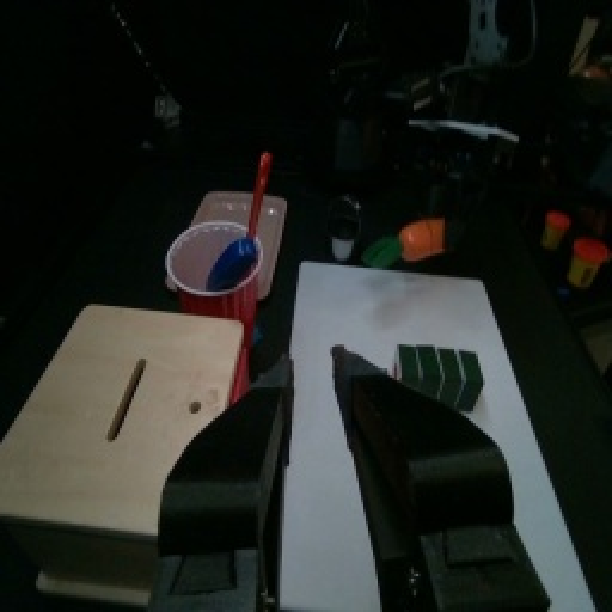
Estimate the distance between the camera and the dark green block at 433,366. 0.382 m.
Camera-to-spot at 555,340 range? 0.464 m.
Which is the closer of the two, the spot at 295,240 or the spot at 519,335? The spot at 519,335.
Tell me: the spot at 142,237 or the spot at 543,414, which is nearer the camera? The spot at 543,414.
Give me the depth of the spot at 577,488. 0.358 m.
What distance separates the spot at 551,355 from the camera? 0.450 m.
